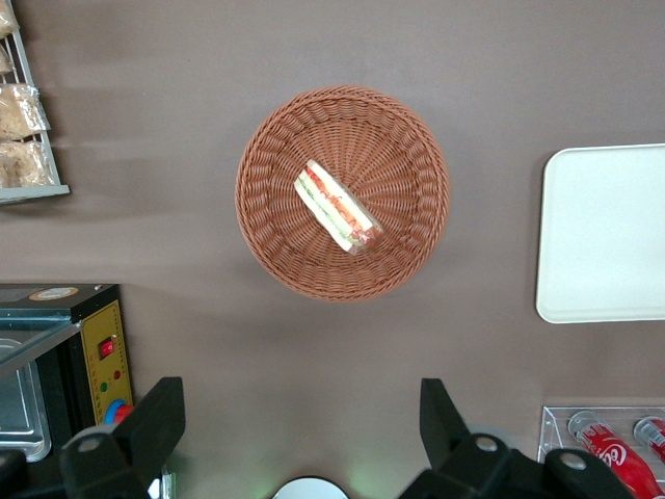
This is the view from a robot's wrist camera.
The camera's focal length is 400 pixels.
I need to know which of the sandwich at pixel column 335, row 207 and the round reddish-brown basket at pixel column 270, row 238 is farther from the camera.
The round reddish-brown basket, I'd say.
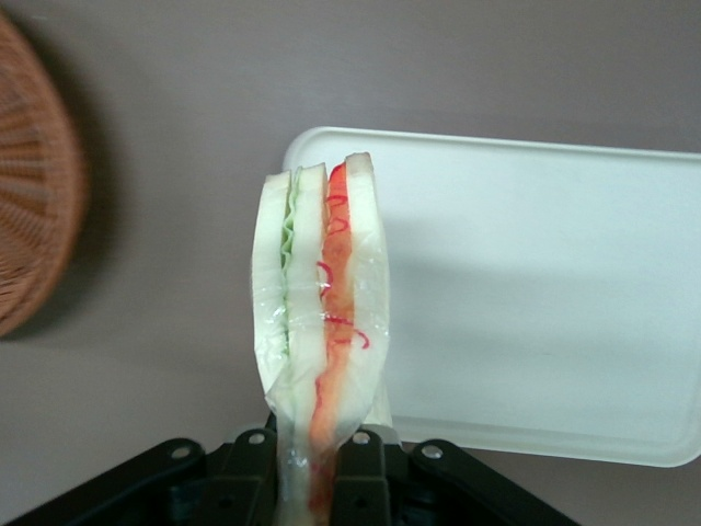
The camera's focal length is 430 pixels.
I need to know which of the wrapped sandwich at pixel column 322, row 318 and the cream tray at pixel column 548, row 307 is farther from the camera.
The cream tray, I'd say.
